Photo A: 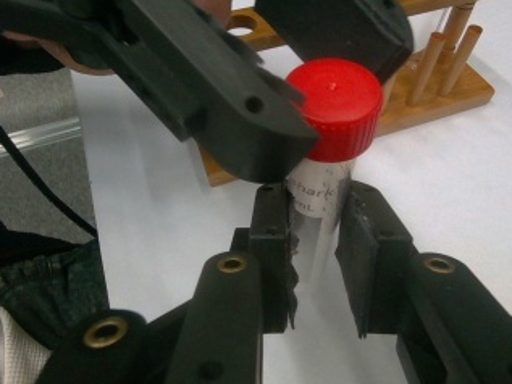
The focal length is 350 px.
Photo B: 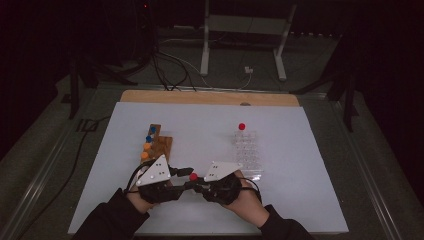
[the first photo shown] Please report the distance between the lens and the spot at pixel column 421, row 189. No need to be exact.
9 inches
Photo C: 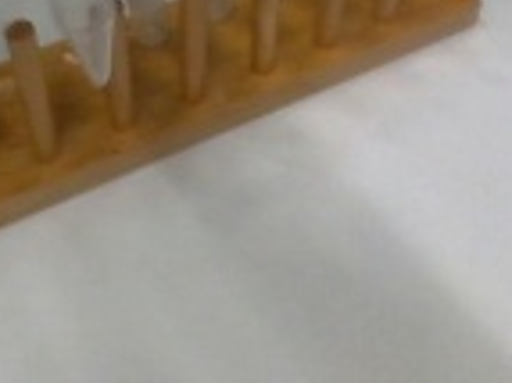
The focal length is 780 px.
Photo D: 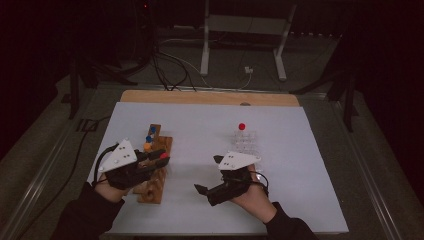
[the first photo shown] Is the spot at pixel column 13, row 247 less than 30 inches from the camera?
yes
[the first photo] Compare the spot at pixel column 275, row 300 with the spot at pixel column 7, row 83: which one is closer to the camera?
the spot at pixel column 275, row 300
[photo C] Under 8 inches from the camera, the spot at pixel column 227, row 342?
no
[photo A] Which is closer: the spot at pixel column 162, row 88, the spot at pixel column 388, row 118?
the spot at pixel column 162, row 88
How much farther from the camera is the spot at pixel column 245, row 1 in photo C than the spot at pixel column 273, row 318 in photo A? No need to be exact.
10 inches
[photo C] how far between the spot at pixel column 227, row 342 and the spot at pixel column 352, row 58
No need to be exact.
5 inches
